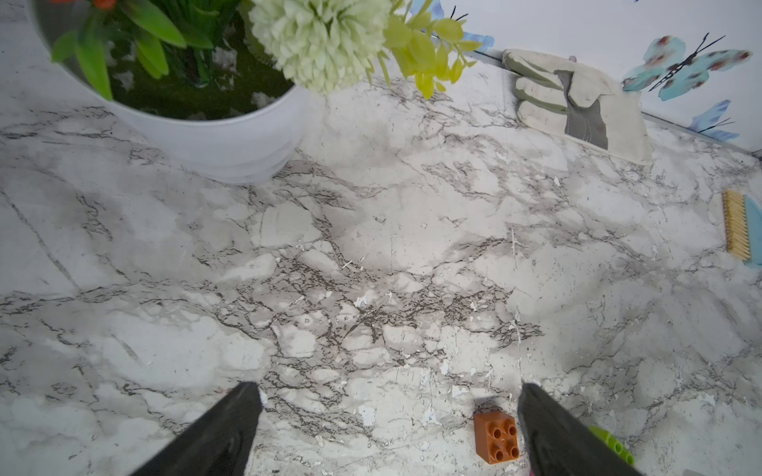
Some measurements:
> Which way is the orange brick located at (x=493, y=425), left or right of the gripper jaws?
Right
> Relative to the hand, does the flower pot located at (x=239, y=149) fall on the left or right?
Left
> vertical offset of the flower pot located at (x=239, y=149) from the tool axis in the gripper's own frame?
Up: 6.3 centimeters
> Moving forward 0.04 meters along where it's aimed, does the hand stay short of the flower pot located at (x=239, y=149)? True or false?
True
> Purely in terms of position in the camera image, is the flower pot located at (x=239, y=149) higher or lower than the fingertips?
Higher
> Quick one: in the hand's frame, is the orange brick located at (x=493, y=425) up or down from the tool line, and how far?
Down: 15.9 centimeters
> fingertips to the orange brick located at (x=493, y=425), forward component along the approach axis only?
8.4 centimeters
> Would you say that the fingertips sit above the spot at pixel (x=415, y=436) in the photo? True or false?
True
